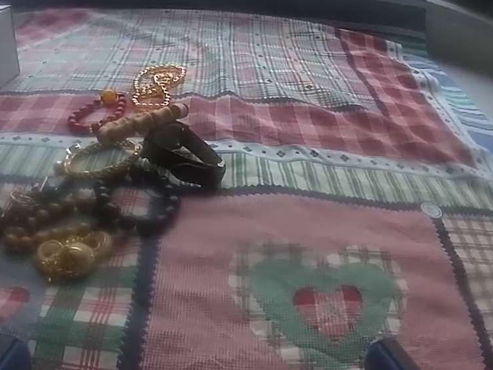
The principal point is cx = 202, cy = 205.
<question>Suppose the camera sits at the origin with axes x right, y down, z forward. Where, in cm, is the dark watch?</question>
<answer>(-1.7, -5.8, 33.4)</answer>
